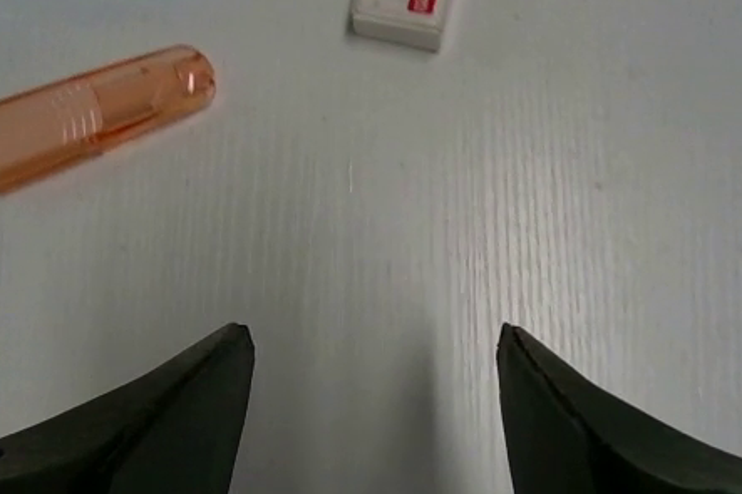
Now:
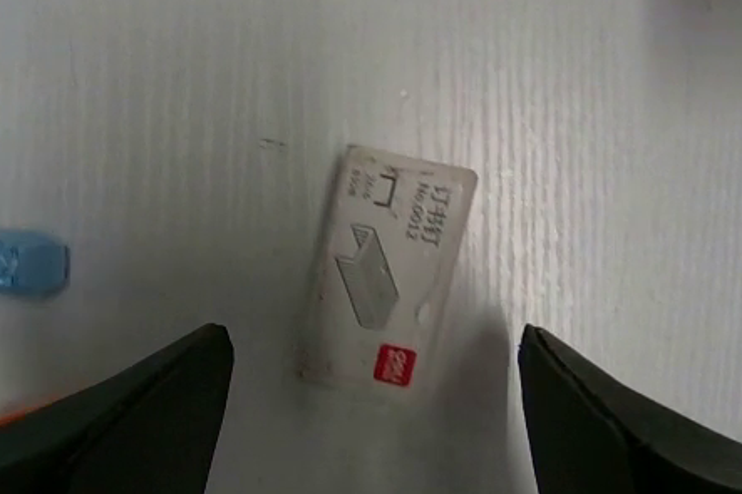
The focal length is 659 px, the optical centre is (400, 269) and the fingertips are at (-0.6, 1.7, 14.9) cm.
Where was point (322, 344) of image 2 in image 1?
out of view
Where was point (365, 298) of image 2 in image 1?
out of view
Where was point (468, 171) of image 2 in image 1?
out of view
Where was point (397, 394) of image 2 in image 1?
[424, 22]
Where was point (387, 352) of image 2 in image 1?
out of view
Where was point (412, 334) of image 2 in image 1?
out of view
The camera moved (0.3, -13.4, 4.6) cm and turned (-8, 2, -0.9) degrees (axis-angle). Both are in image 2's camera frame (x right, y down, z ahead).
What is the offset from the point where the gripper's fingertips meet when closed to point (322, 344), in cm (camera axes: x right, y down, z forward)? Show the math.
Same point in image 1: out of view, so can't triangulate
Depth by eye ≈ 14.7 cm
Right of the camera = (x − centre x) × depth ÷ focal length = (322 − 400) × 14.7 ÷ 659 = -1.7 cm
Down from the camera = (y − centre y) × depth ÷ focal length = (344 − 269) × 14.7 ÷ 659 = 1.7 cm
From the fingertips = (right, down, depth) − fingertips = (-1.7, 1.7, 14.7) − (-0.6, 1.7, 14.9) = (-1.1, 0.0, -0.2) cm
Would the fingertips close on that exact spot? yes
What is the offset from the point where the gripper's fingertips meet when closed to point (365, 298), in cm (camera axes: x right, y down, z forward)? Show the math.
Same point in image 1: out of view, so can't triangulate
Depth by eye ≈ 14.6 cm
Right of the camera = (x − centre x) × depth ÷ focal length = (365 − 400) × 14.6 ÷ 659 = -0.8 cm
Down from the camera = (y − centre y) × depth ÷ focal length = (298 − 269) × 14.6 ÷ 659 = 0.6 cm
From the fingertips = (right, down, depth) − fingertips = (-0.8, 0.6, 14.6) − (-0.6, 1.7, 14.9) = (-0.2, -1.1, -0.3) cm
Would the fingertips close on that exact spot? maybe
